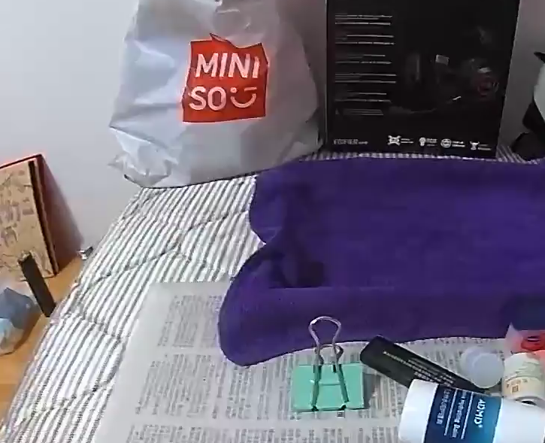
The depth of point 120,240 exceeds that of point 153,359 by 6.2 in.
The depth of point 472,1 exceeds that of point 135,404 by 6.4 in.
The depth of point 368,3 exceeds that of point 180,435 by 8.4 in.
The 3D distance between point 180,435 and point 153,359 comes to 2.7 in.
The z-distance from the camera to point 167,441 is 9.7 in.
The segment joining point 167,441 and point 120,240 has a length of 10.2 in.
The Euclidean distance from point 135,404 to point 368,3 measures 17.4 in.
